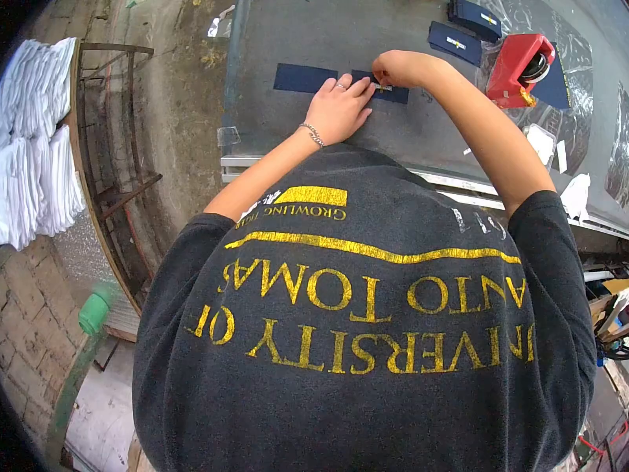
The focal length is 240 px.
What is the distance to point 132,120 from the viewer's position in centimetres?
90.9

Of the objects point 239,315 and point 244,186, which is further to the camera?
point 244,186

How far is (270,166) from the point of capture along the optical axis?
31.7 centimetres

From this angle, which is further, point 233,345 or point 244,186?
point 244,186

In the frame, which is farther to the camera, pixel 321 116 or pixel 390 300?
pixel 321 116

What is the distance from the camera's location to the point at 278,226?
6.98 inches

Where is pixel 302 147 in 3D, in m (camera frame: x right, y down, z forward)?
(-0.018, -0.123, 0.321)

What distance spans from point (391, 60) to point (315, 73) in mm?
150

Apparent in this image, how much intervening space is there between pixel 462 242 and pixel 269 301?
0.474 ft

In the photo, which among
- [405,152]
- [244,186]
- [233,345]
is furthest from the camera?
[405,152]

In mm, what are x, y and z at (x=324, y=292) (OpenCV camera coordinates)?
(6, 36, 151)

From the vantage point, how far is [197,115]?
1.082 meters

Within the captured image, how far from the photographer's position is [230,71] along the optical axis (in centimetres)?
35.9

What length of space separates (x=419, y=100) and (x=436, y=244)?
35.0 centimetres

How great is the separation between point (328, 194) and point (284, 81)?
31.5cm

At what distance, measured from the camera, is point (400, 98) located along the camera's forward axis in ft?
1.219

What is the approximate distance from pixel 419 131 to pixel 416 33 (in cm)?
20.5

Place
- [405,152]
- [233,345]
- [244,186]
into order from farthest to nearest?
1. [405,152]
2. [244,186]
3. [233,345]

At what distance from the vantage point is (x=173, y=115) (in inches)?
42.22

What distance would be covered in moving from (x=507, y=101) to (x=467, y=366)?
491 millimetres

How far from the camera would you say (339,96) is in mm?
324

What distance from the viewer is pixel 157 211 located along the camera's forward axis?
4.496ft

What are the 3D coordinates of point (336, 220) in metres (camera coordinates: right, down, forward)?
(0.016, -0.011, 0.175)
